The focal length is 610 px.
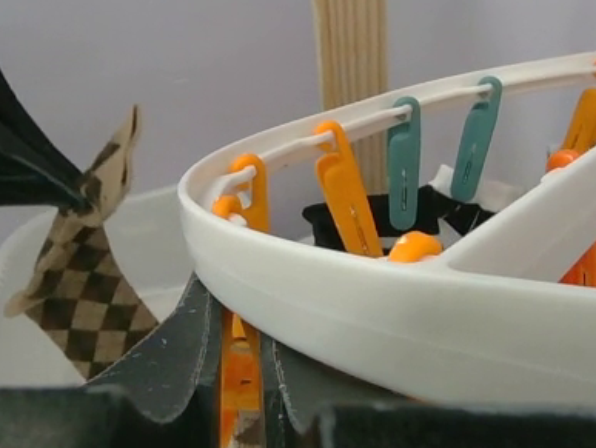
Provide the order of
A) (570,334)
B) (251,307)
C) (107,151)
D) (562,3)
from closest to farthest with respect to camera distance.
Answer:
1. (570,334)
2. (251,307)
3. (107,151)
4. (562,3)

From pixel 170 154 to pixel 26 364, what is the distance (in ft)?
0.973

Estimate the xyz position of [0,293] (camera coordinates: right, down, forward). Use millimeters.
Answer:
(-311, 73, 616)

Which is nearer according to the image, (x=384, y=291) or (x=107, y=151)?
(x=384, y=291)

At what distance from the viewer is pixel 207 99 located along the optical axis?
29.07 inches

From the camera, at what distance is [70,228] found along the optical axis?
0.388 meters

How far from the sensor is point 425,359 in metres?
0.096

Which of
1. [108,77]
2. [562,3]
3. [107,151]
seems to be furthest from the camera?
[108,77]

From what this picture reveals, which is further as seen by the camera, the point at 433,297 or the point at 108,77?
the point at 108,77

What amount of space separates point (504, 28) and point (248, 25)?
29.6 centimetres

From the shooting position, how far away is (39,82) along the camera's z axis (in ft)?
2.102

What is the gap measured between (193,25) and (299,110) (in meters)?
0.190

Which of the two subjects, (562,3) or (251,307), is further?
(562,3)

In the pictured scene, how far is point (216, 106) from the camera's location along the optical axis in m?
0.749

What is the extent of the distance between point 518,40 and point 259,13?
303mm

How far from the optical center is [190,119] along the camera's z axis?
74.2 centimetres

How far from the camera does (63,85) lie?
654 millimetres

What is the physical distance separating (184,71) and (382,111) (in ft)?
1.623

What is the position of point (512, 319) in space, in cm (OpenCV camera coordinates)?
(3.1, 1.4, 8.9)

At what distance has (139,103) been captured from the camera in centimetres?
70.3

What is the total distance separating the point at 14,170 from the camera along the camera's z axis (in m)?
0.364

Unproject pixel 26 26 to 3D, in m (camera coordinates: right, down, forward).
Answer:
(-0.285, -0.207, 0.606)

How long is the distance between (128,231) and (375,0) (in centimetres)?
47.7
